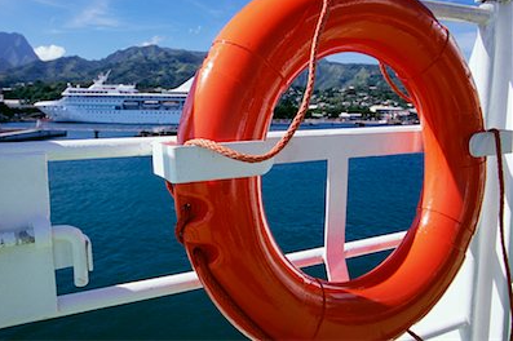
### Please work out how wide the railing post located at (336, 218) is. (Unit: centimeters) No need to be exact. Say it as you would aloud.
five centimetres

